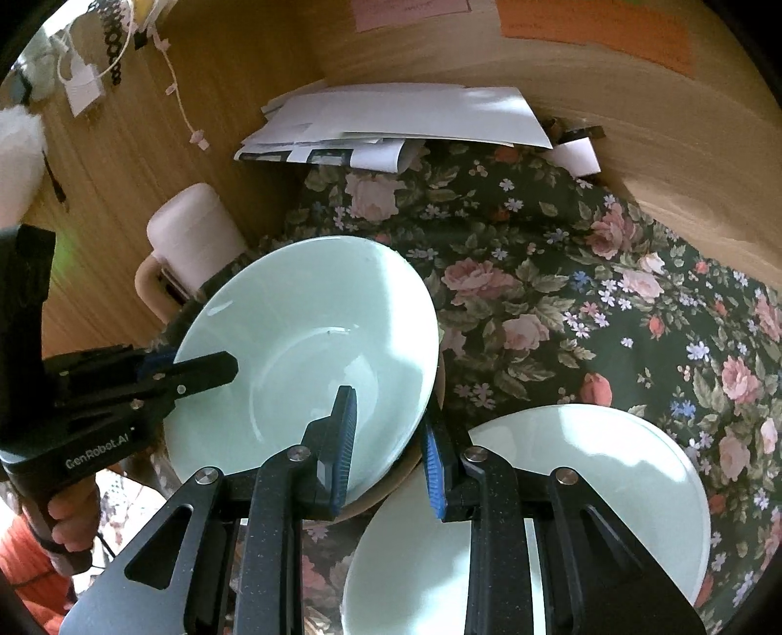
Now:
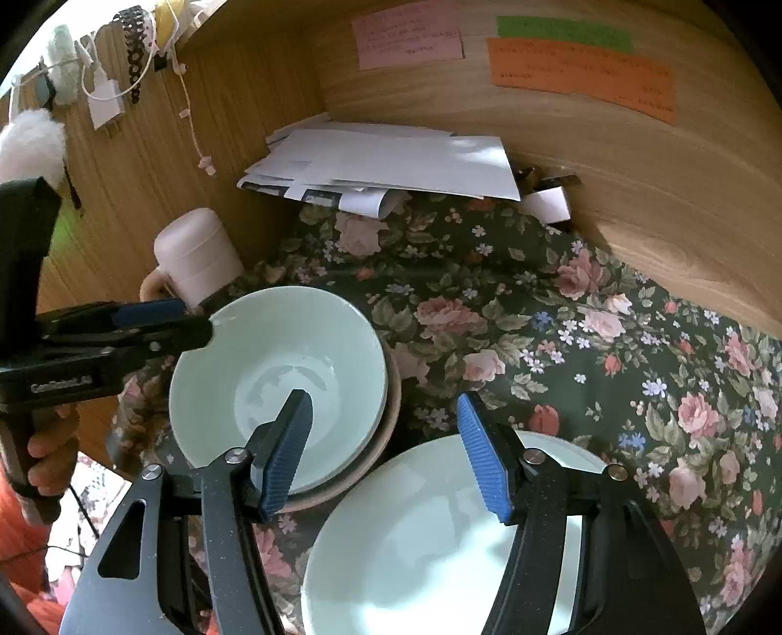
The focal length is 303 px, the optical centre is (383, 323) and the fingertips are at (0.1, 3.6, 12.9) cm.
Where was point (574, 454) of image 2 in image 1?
[634, 424]
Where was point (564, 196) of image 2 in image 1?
[591, 146]
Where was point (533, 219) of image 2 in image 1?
[563, 171]
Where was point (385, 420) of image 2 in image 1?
[433, 398]
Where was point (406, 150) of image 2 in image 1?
[418, 102]
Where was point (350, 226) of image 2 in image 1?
[362, 189]
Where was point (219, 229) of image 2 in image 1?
[217, 205]
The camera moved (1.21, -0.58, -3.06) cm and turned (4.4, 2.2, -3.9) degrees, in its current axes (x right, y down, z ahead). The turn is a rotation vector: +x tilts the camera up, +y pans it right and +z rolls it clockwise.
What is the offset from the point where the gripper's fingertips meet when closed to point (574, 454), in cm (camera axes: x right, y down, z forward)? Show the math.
Match in image 1: (634, 424)
Lens distortion: too large to triangulate
Depth by eye: about 13.6 cm
Right of the camera: about 10.9 cm
Down from the camera: about 7.5 cm
From the fingertips = (right, down, depth) - fingertips = (10.9, 7.5, 13.6) - (0.1, 3.6, 12.9) = (10.8, 3.9, 0.7) cm
Between the fingers? no
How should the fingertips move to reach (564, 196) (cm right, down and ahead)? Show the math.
Match in image 1: (591, 146)
Lens distortion: too large to triangulate
Depth by eye: about 23.0 cm
Right of the camera: about 17.2 cm
Down from the camera: about -12.1 cm
From the fingertips = (right, down, depth) - fingertips = (17.2, -12.1, 23.0) - (0.1, 3.6, 12.9) = (17.1, -15.7, 10.1) cm
Between the fingers? no
